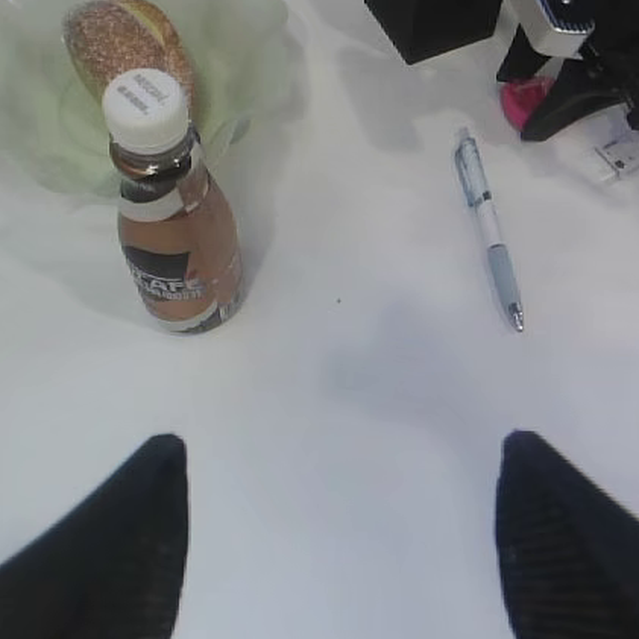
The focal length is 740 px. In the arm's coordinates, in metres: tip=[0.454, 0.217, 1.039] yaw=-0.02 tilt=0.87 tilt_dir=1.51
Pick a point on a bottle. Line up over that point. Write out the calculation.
Bottle: pixel (178, 229)
Going straight down, the gripper lands at: (306, 625)
Error right in the picture ≈ -0.065 m
Error up in the picture ≈ 0.155 m
Picture right, in the arm's axes = (cos(yaw), sin(yaw)) = (cos(-0.02), sin(-0.02)) = (1.000, -0.020)
Picture up, in the arm's axes = (-sin(yaw), cos(yaw)) = (0.020, 1.000)
Move = error right * picture right + error up * picture up = -0.065 * (1.000, -0.020) + 0.155 * (0.020, 1.000) = (-0.062, 0.156) m
Goal = tip + move = (0.454, 0.217) + (-0.062, 0.156) = (0.392, 0.373) m
Distance to move = sqrt((-0.062)^2 + 0.156^2) = 0.168 m
Lined up before moving (within 0.02 m)? 0.168 >= 0.02, so no
